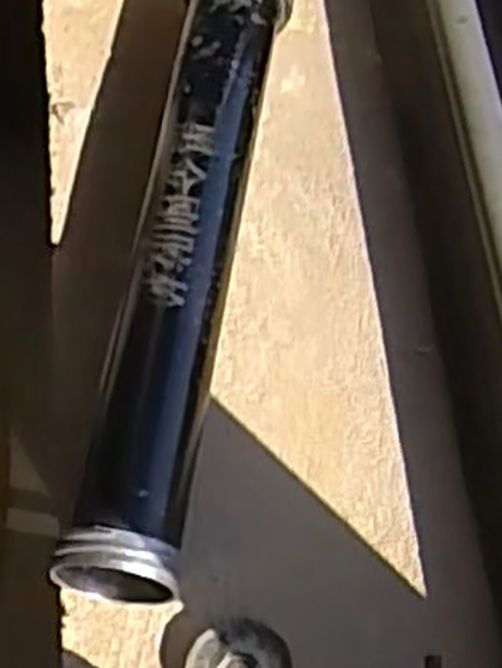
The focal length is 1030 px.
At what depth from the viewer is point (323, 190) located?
2.020 feet

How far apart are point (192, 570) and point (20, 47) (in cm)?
113.3

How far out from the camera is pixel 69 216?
0.61m

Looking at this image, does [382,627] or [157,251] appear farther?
[157,251]

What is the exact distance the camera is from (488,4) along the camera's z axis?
62.9 centimetres

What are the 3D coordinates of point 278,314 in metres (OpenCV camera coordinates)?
(0.016, -0.010, 0.575)

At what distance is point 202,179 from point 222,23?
0.357 feet

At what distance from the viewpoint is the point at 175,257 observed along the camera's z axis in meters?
0.53

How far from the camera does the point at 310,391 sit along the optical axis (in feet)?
1.80

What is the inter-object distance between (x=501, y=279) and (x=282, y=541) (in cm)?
17.2

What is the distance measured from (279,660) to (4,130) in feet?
4.10

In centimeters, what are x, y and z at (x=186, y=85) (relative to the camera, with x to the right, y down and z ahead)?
(-3.4, -13.5, 60.4)

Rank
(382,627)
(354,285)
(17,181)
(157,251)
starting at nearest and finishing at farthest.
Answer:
(382,627)
(157,251)
(354,285)
(17,181)

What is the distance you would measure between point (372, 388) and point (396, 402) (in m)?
0.01

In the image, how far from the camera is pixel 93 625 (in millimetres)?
485

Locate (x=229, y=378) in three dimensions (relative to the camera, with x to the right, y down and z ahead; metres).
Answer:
(-0.011, 0.024, 0.555)

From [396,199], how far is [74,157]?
19.2 cm

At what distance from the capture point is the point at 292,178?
24.47 inches

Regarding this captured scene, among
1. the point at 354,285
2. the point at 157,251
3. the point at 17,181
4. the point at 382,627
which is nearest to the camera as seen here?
the point at 382,627

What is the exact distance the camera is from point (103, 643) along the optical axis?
0.48 metres

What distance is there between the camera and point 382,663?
47.0 centimetres

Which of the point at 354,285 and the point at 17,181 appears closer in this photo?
the point at 354,285

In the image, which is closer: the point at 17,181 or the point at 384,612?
the point at 384,612
